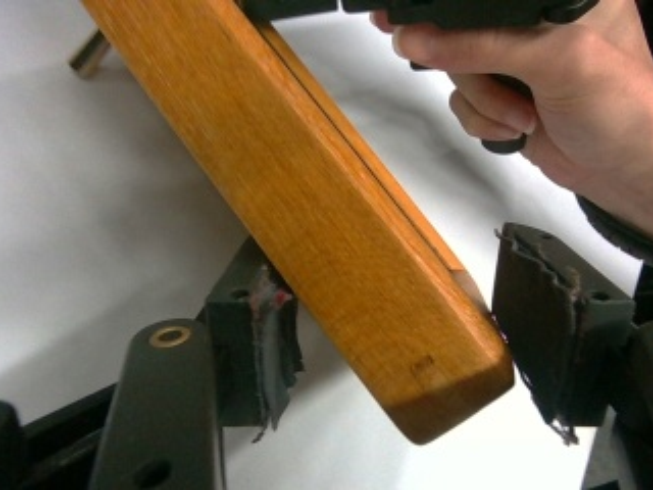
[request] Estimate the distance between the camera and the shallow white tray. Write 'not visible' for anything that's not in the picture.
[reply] not visible
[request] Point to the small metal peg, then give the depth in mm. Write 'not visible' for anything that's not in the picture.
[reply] 86,56, 160 millimeters
